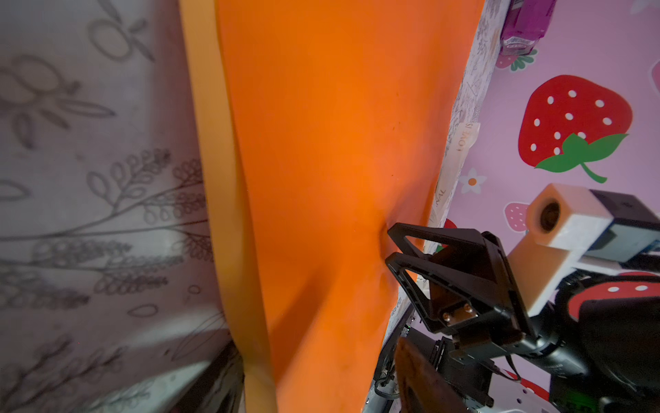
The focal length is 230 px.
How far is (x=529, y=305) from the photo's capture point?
16.0 cm

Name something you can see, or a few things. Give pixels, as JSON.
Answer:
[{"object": "paler strip", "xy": [217, 186]}]

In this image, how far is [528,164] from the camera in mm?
534

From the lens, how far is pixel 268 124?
0.066m

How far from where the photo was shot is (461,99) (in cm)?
31.0

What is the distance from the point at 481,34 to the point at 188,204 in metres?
0.394

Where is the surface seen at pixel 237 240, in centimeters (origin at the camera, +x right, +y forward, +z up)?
(-2.6, 7.2, -0.7)

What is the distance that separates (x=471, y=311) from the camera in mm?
169

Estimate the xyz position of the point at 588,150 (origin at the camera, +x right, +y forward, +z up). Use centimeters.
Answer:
(55.5, 47.8, 12.8)

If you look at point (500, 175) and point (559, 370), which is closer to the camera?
point (559, 370)

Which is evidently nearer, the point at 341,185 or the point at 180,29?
the point at 180,29

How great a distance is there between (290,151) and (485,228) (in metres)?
0.687

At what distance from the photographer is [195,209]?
64mm

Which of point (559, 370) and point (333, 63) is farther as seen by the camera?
point (559, 370)

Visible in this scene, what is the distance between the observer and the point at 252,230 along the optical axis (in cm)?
7.6

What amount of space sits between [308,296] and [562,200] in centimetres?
15.9

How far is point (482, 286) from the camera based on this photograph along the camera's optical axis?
0.543ft

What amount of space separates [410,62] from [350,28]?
0.214 feet
